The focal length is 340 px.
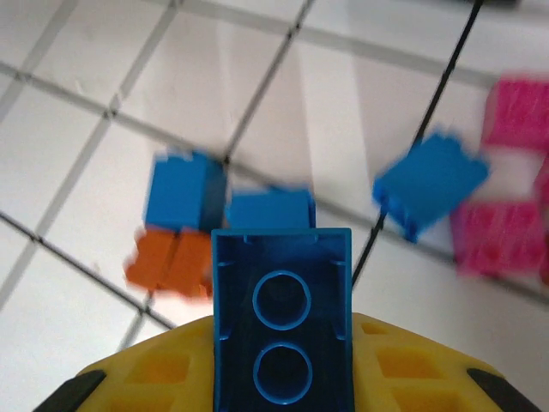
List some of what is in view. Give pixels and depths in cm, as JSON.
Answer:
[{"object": "blue brick", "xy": [281, 336], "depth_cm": 7.3}]

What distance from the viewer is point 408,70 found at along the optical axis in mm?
196

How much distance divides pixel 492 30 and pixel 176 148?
199 millimetres

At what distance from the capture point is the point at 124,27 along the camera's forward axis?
0.845ft

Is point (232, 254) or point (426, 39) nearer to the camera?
point (232, 254)

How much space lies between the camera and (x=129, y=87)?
9.53 inches

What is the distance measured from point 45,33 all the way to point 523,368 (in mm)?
390

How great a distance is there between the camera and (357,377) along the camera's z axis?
0.061 m

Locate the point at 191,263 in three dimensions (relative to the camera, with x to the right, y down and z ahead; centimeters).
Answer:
(-4.0, 2.6, 16.5)

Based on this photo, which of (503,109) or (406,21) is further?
(406,21)

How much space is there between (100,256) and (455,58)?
243 millimetres

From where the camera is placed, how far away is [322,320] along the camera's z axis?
0.241 feet

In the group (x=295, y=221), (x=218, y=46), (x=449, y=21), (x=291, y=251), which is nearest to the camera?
(x=291, y=251)

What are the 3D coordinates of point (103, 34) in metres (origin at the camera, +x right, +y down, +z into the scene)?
(-0.133, -0.136, 0.261)

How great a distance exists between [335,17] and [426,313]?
185 millimetres

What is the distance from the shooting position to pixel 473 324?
6.21 inches

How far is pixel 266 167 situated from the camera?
202mm

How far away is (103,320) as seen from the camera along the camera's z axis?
0.202 metres
